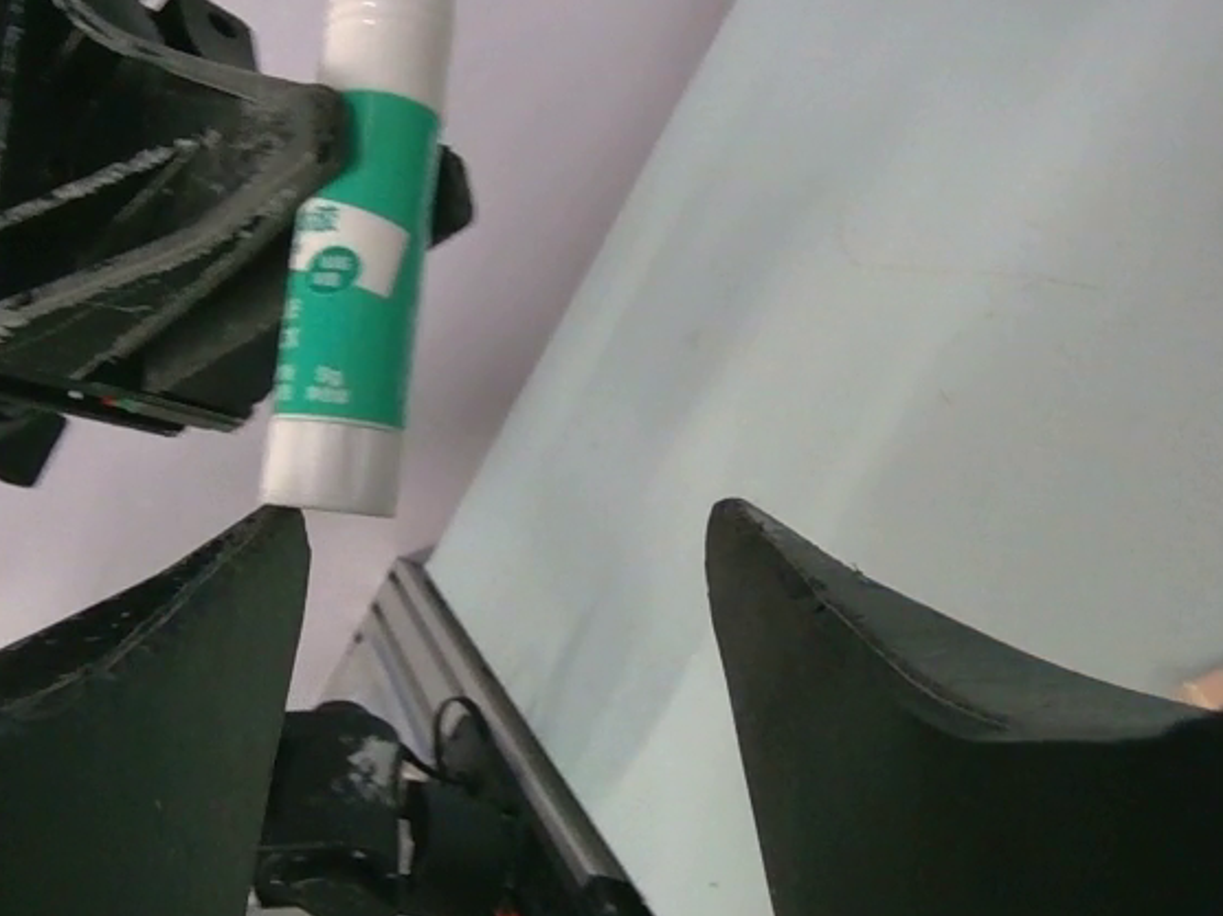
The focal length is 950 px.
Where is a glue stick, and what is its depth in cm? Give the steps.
Position in the image: (365, 220)
Opposite edges: (296, 228), (427, 244)
Size in the image = sqrt((427 - 296)^2 + (244 - 228)^2) = 132 px
Real size ≈ 1.9 cm
Distance from the camera = focal length * real size / size in the image = 950 * 1.9 / 132 = 13.7 cm
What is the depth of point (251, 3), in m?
0.62
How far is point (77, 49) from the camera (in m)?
0.18
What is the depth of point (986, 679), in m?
0.08
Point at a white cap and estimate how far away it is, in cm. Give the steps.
Position in the image: (391, 1)
Opposite edges: (328, 22), (451, 43)
Size in the image = sqrt((451 - 328)^2 + (43 - 22)^2) = 125 px
Real size ≈ 1.8 cm
Distance from the camera = focal length * real size / size in the image = 950 * 1.8 / 125 = 13.7 cm
